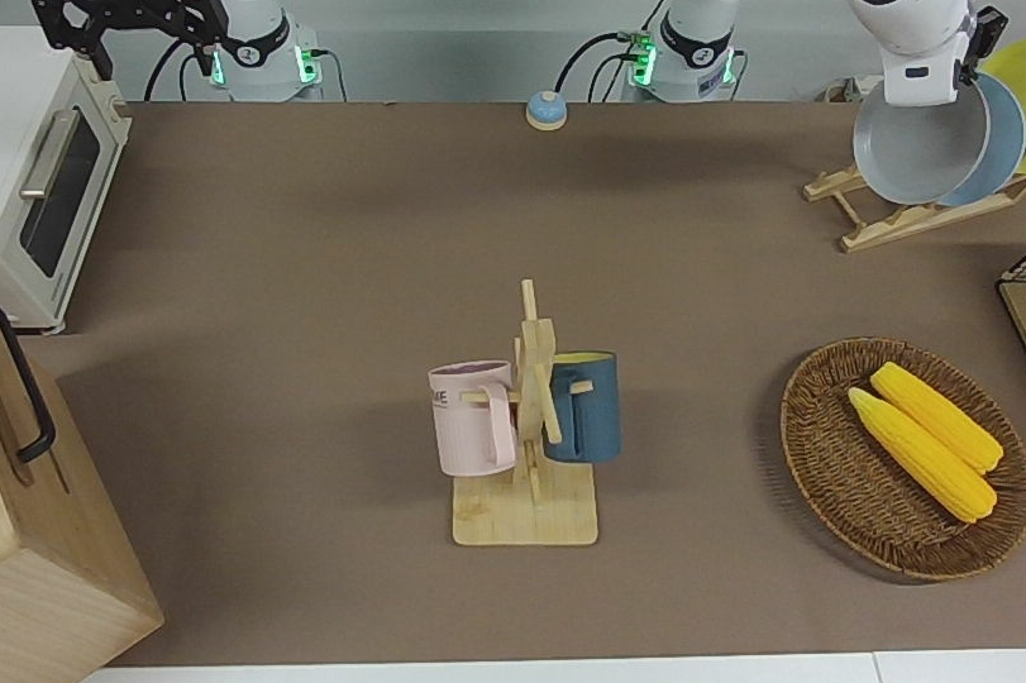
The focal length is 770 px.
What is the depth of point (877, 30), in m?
0.749
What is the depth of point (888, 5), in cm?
70.2
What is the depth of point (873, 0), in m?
0.704
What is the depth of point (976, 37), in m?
0.825
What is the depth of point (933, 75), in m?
0.790
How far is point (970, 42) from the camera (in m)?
0.819
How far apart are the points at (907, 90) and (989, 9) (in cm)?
17.3
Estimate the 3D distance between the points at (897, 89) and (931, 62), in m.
0.040
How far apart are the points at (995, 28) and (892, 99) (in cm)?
17.3
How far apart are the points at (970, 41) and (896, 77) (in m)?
0.091
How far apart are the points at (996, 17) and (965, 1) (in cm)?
14.2
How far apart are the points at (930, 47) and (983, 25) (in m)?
0.139
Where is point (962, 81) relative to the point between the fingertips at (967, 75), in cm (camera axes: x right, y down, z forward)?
-1.2, 1.0, -0.9
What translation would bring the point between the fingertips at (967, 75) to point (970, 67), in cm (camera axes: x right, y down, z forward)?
-2.1, 0.0, -4.1
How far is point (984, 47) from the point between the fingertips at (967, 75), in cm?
6.9
